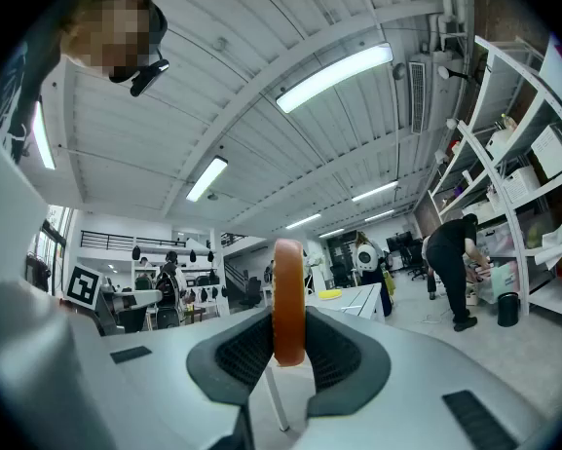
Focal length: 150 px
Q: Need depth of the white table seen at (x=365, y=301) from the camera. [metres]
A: 0.607 metres
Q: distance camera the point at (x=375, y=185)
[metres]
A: 3.707 metres
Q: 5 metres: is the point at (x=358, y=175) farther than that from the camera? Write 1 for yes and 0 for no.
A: 0
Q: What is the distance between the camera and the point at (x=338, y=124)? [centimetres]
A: 191.9 centimetres
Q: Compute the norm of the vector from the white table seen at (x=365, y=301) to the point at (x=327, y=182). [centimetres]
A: 318.9 centimetres
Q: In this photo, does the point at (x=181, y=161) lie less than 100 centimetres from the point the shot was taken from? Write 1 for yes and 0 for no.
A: 0
